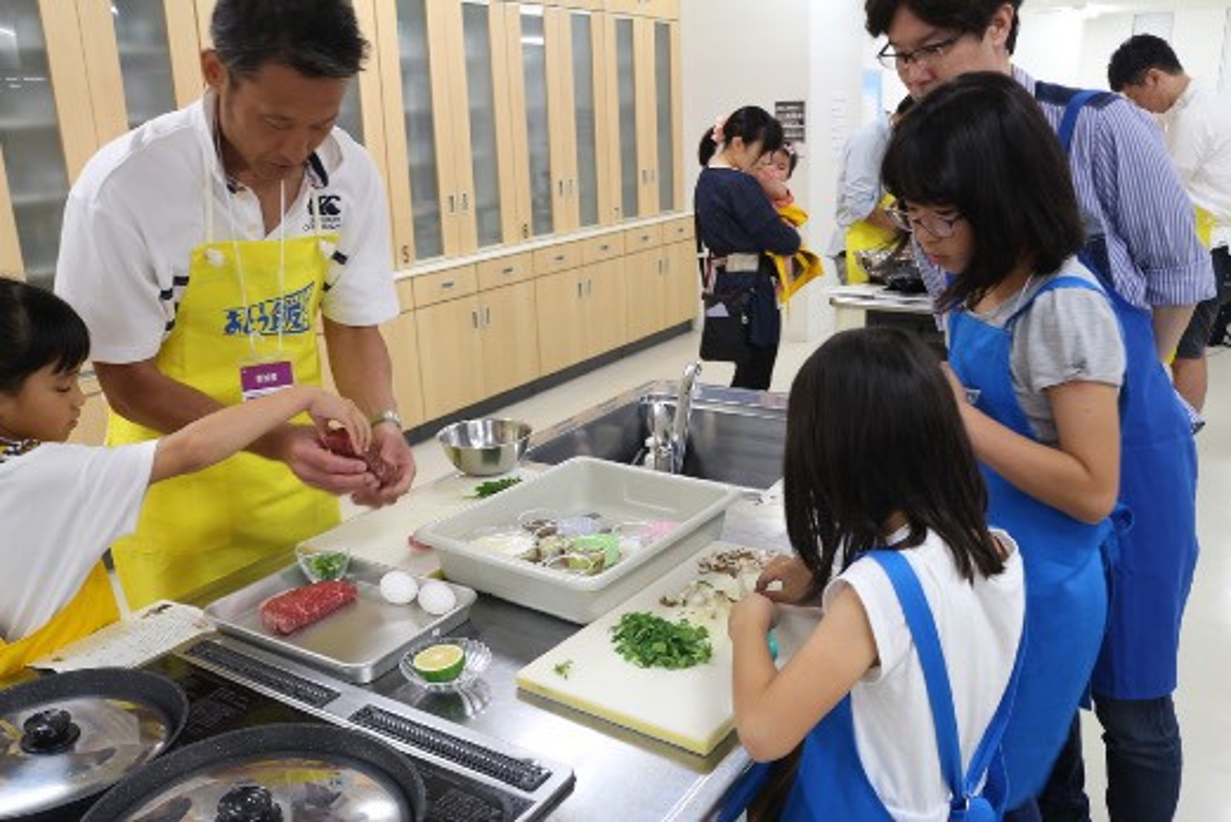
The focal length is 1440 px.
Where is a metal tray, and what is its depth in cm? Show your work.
Location: (343, 629)
Opposite edges: (206, 615), (459, 624)
Size in pixels = √((459 − 206)² + (624 − 615)²) = 253 px
Actual size ≈ 32.6 cm
Depth = focal length × actual size ÷ size in pixels = 1440 × 32.6 ÷ 253 = 185.5 cm
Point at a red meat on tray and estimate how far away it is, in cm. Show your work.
Location: (305, 605)
Opposite edges: (261, 620), (357, 589)
Size in pixels = √((357 − 261)² + (620 − 589)²) = 101 px
Actual size ≈ 13.3 cm
Depth = focal length × actual size ÷ size in pixels = 1440 × 13.3 ÷ 101 = 189.6 cm
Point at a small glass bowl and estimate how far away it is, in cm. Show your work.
Location: (466, 672)
Opposite edges: (398, 667), (490, 660)
Size in pixels = √((490 − 398)² + (667 − 660)²) = 92 px
Actual size ≈ 11.4 cm
Depth = focal length × actual size ÷ size in pixels = 1440 × 11.4 ÷ 92 = 178.4 cm
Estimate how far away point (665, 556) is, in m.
2.000
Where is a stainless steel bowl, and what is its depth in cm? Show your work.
Location: (485, 445)
Opposite edges: (443, 447), (528, 442)
Size in pixels = √((528 − 443)² + (447 − 442)²) = 85 px
Actual size ≈ 14.5 cm
Depth = focal length × actual size ÷ size in pixels = 1440 × 14.5 ÷ 85 = 245.6 cm
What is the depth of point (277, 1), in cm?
183.7
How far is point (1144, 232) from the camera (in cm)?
202.6
